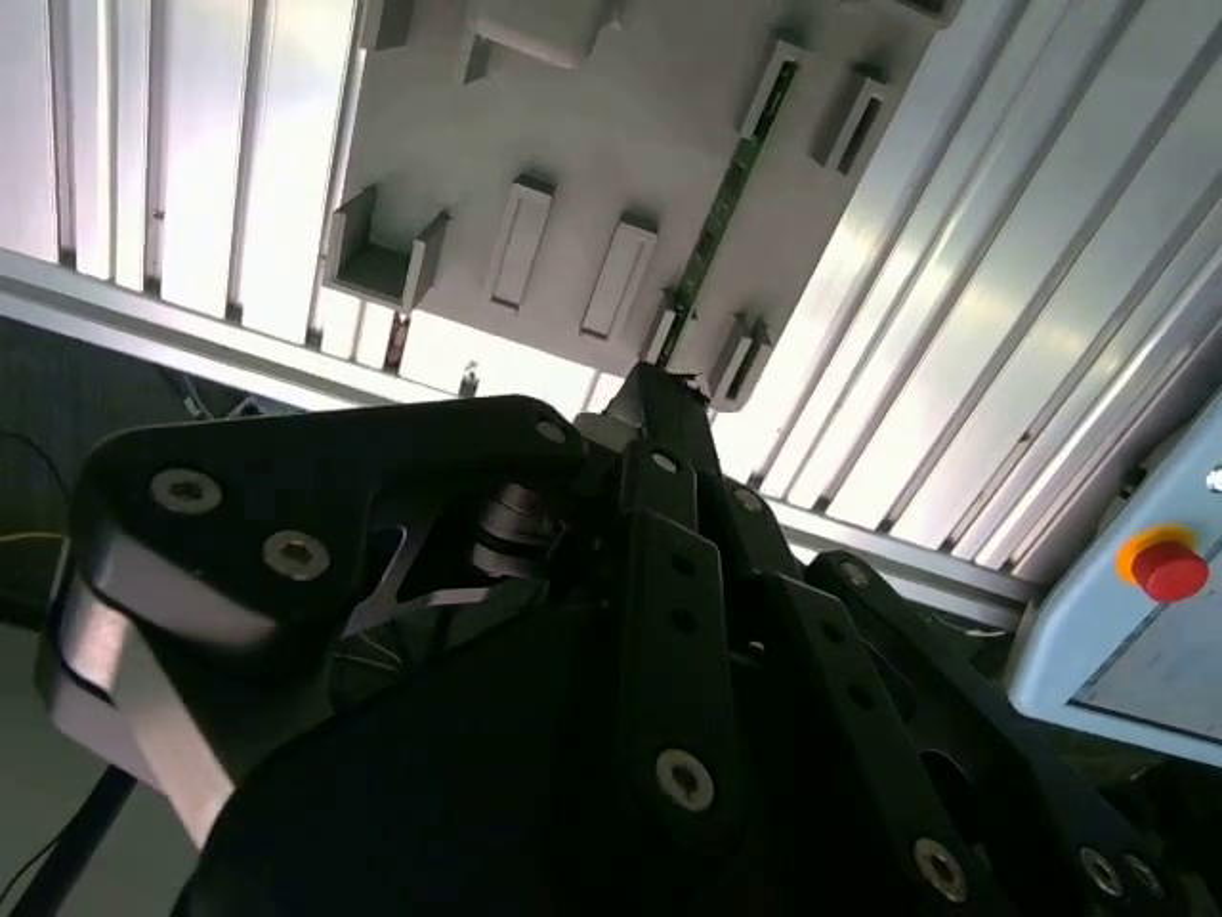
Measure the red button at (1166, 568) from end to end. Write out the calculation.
Real span ≈ 2.9 cm
Opposite edges: (1147, 549), (1193, 595)
Span in pixels = √((1193 - 1147)² + (595 - 549)²) = 65 px
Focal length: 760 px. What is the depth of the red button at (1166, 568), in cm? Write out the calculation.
Depth = focal length × real span / span in pixels = 760 × 2.9 / 65 = 33.9 cm
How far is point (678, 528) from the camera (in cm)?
9.9
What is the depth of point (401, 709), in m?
0.07
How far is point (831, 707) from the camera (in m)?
0.08
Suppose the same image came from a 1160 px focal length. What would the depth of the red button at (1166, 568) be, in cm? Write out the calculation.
Depth = focal length × real span / span in pixels = 1160 × 2.9 / 65 = 51.8 cm
